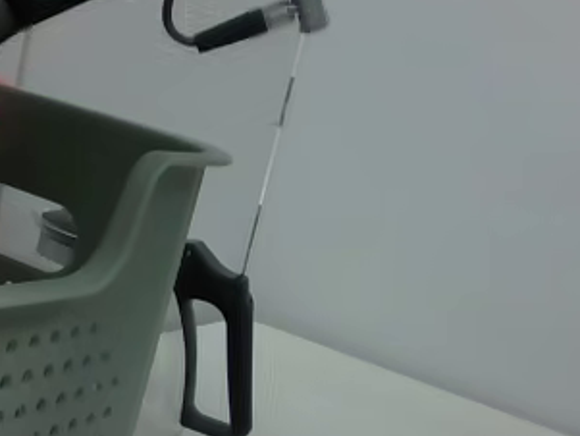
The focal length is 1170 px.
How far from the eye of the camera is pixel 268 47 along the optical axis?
949 mm

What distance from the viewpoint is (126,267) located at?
1.075 feet

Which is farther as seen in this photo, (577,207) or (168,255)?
(577,207)

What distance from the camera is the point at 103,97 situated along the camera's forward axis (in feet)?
2.446

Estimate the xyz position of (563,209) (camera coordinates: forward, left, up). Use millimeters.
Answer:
(928, -210, 6)

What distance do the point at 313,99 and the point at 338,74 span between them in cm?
3.0

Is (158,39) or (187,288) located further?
(158,39)

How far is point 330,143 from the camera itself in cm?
100.2

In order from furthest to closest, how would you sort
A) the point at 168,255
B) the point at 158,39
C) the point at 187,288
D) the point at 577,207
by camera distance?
the point at 577,207 > the point at 158,39 > the point at 187,288 > the point at 168,255

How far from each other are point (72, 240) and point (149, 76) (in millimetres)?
213

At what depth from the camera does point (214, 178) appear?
0.930m

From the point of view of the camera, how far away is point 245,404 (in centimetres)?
63.5

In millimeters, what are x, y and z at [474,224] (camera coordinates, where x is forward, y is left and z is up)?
(956, -148, -6)

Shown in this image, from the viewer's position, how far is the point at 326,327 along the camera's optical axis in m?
1.011

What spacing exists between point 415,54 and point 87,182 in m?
0.584

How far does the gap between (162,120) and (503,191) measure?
0.945ft

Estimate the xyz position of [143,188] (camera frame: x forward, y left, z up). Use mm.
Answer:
(328, 41, 8)

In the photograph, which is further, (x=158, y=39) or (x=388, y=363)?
(x=388, y=363)

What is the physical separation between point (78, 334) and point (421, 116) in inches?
26.40

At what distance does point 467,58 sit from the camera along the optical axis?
953mm

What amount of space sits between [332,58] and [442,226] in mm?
169

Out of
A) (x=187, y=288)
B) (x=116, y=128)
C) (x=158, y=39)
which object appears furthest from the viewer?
(x=158, y=39)

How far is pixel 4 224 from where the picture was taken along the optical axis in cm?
68.1
